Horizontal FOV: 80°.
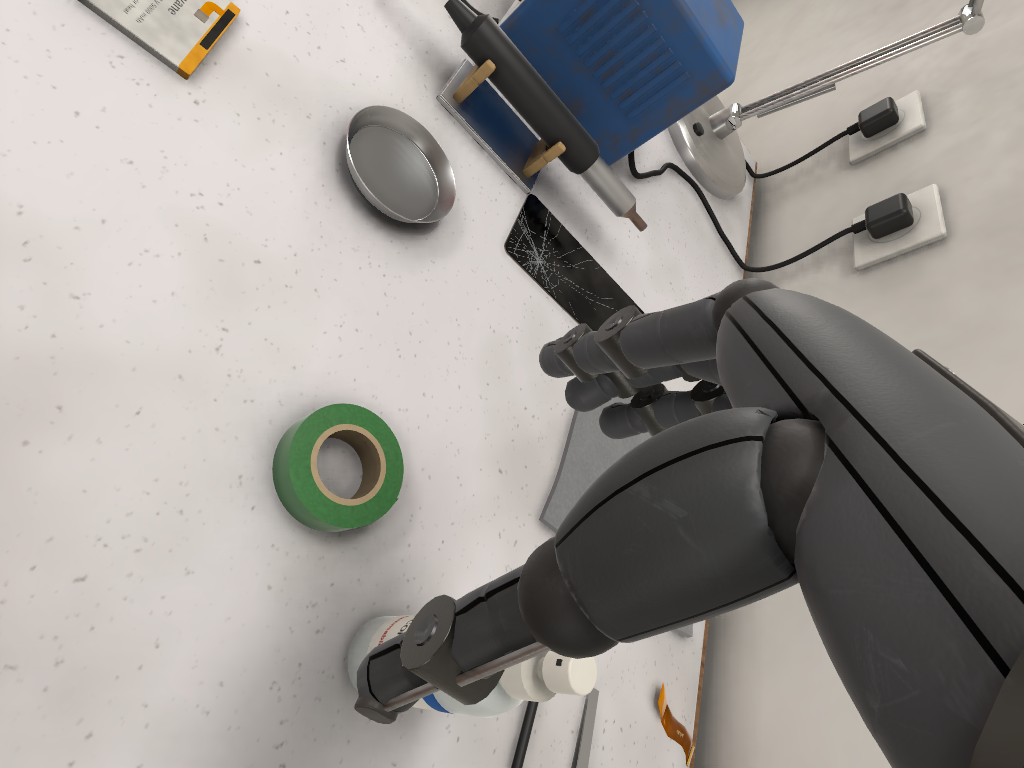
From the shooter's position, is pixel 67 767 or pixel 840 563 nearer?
pixel 840 563

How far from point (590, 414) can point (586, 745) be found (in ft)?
0.715

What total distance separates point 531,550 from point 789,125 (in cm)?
84.5

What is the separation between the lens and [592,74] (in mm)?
497

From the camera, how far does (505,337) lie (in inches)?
16.99

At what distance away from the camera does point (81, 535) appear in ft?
0.784

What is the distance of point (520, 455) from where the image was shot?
41.0 cm

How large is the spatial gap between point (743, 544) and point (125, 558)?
0.257m

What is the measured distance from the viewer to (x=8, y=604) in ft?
0.720

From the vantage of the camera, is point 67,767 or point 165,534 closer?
point 67,767

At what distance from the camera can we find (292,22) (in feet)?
1.247

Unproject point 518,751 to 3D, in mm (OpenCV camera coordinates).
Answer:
(4, 205, 341)

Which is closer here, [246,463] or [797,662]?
[246,463]

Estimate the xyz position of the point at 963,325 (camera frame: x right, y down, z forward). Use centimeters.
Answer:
(38.6, -5.0, 52.4)

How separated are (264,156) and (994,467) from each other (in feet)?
1.187

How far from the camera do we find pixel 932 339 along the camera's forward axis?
0.538 meters

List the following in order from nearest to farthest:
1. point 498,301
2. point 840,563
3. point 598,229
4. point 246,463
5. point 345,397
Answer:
point 840,563 < point 246,463 < point 345,397 < point 498,301 < point 598,229

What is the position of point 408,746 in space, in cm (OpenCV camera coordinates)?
(-5.1, 18.0, 30.4)

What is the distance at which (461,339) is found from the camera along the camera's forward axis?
1.321ft

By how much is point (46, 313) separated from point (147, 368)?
42 mm

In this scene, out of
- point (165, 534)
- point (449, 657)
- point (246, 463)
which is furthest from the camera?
point (246, 463)

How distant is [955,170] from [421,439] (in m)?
0.639

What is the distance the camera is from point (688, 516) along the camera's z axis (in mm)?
77
